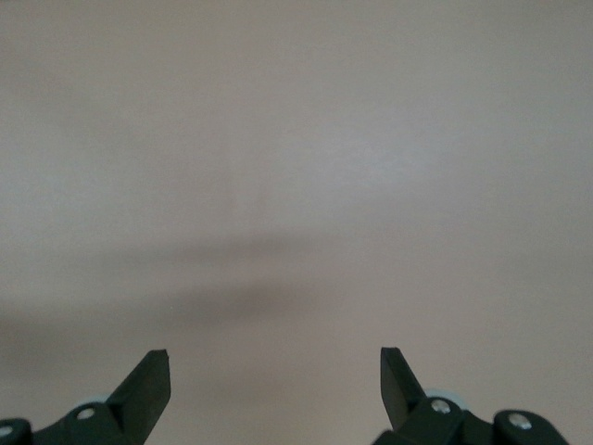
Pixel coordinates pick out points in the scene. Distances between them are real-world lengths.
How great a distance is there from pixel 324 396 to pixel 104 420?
0.519 m

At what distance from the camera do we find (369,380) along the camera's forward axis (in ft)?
1.828

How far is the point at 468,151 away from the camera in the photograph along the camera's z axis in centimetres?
51.6

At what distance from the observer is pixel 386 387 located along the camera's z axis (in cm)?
13.9

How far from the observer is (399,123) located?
0.517 m

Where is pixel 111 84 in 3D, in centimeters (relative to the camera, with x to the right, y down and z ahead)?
(-28.0, -20.8, 53.1)

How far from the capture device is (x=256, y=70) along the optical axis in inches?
20.44

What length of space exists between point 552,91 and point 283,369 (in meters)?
0.569

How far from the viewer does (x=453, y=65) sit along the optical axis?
505mm

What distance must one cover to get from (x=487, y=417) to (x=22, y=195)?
0.802 m

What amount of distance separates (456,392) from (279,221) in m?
0.381

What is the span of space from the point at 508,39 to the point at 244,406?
2.214 ft

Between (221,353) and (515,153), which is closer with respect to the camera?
(515,153)

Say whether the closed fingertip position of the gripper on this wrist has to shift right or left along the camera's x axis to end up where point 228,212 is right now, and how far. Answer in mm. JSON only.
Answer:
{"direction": "left", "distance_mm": 95}

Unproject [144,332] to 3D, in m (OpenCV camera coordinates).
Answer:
(-0.246, 0.172, 0.566)

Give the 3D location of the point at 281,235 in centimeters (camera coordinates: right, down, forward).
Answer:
(-2.7, 1.8, 54.5)

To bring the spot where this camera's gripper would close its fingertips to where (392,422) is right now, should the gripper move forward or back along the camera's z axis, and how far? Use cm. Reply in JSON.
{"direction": "back", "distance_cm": 3.5}

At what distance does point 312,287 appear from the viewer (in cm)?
54.9

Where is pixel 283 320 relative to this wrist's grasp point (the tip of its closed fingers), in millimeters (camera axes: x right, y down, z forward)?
(-14, 90, 392)

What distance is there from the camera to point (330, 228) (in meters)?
0.540

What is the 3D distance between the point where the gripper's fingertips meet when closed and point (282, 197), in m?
0.388

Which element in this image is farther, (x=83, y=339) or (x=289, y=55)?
(x=83, y=339)

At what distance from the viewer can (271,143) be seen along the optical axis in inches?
20.81

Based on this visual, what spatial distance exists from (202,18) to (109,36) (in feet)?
0.465
